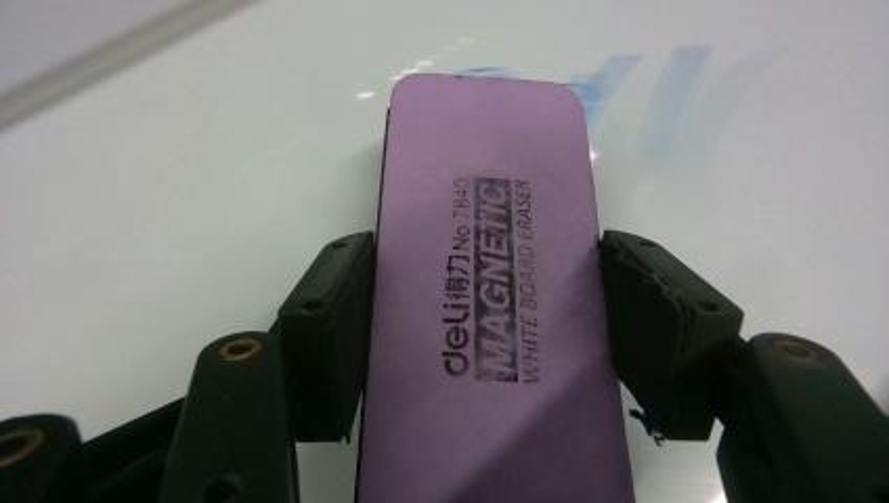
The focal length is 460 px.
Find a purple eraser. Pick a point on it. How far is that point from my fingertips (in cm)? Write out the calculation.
Where the fingertips would meet: at (483, 282), depth ≈ 11.4 cm
Purple eraser: at (495, 416), depth ≈ 7.8 cm
Forward = object depth - fingertip depth = 7.8 - 11.4 = -3.6 cm
Right of the fingertips ≈ -0.1 cm
Down from the fingertips ≈ 2.1 cm
Total distance = √(forward² + right² + down²) = √((-3.6)² + (-0.1)² + 2.1²) = 4.2 cm
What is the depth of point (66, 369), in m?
0.128
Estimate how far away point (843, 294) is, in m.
0.125
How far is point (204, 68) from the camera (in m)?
0.171
